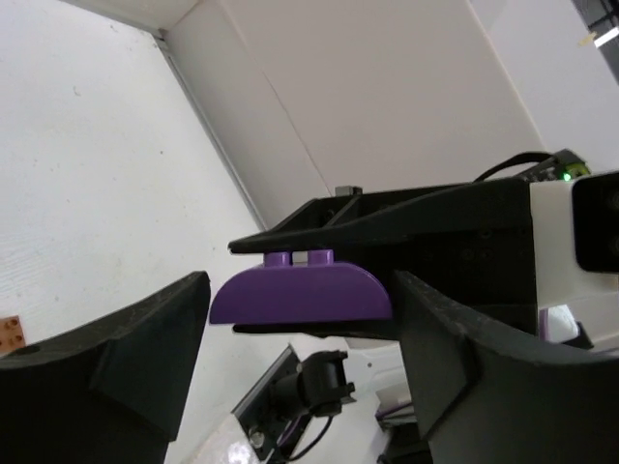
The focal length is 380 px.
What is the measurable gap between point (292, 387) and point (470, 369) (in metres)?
0.54

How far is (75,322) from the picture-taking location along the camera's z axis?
41.1 centimetres

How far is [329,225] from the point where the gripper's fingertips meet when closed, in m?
0.03

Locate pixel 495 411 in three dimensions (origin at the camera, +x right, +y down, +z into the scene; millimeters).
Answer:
(32, 30, 65)

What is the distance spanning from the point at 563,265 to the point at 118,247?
0.50 meters

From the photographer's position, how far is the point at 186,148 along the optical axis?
715 mm

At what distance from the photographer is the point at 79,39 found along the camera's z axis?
60.7 cm

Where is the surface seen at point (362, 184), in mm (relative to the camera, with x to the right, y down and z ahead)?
(104, -111, 787)

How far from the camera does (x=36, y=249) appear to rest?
1.345 feet

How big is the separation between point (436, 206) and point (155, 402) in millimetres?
119

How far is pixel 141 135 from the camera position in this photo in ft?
2.06

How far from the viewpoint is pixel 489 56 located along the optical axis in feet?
2.19

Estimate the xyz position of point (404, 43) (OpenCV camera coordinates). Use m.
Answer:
(0.174, -0.366, 0.706)

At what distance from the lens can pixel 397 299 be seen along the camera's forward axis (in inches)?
5.46

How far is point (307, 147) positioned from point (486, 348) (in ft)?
2.52

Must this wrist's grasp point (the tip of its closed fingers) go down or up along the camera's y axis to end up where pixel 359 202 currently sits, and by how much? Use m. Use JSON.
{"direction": "up", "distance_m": 0.034}

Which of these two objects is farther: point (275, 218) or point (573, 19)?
point (573, 19)

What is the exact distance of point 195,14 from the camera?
2.759 feet

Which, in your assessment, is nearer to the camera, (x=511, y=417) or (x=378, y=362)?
(x=511, y=417)

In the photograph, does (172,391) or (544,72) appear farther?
(544,72)

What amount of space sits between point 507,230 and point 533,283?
25 millimetres

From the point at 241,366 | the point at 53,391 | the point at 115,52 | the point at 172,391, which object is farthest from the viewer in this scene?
the point at 115,52

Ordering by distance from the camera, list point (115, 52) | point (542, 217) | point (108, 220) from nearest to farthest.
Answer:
point (542, 217) → point (108, 220) → point (115, 52)

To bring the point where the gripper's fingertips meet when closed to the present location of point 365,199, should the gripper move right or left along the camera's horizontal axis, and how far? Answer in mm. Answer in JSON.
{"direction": "right", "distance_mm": 32}

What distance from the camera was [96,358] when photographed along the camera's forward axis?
7.3cm

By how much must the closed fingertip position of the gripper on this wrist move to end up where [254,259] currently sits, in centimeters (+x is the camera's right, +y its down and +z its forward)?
(-10.7, 2.7, 59.8)
